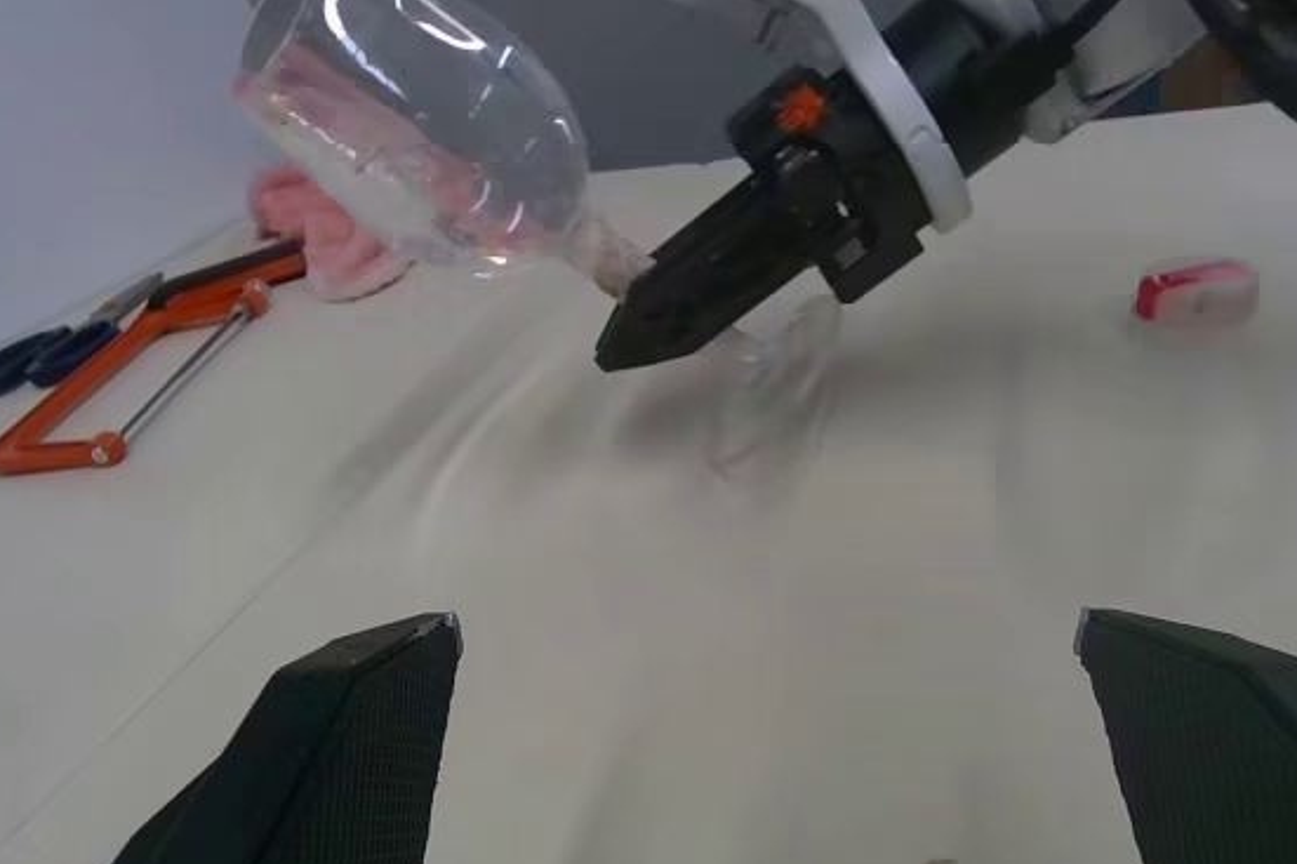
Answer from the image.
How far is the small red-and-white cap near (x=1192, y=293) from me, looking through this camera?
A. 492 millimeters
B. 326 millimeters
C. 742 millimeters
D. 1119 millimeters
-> B
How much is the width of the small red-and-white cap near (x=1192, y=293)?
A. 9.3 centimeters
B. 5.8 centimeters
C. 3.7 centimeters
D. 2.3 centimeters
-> D
